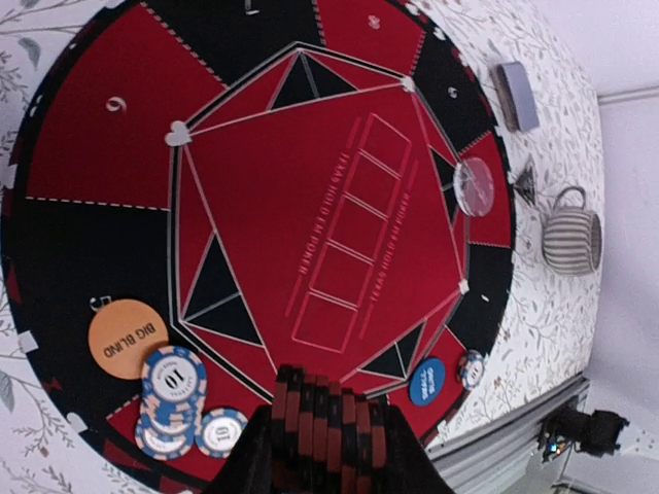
1. Let me know the depth of the spot at (506, 46).
[A] 0.394 metres
[B] 1.222 metres
[C] 0.574 metres
[D] 0.838 metres
A
2. How far off is the spot at (61, 383) from the spot at (152, 390)?
[A] 0.089 metres
[B] 0.059 metres
B
3. Is the spot at (297, 350) less than 0.47 metres out from the lens?
[A] Yes
[B] No
A
